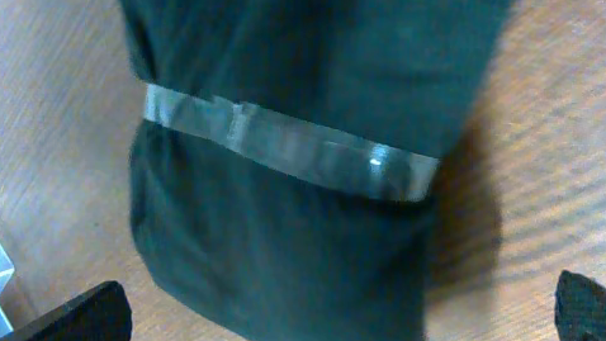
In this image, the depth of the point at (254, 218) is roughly 0.14 meters.
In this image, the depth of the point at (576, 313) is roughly 0.08 meters.
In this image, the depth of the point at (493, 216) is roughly 0.12 meters.
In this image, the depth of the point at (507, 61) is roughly 0.11 meters.
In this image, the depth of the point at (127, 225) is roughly 0.20 meters.
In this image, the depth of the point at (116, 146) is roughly 0.20 meters.
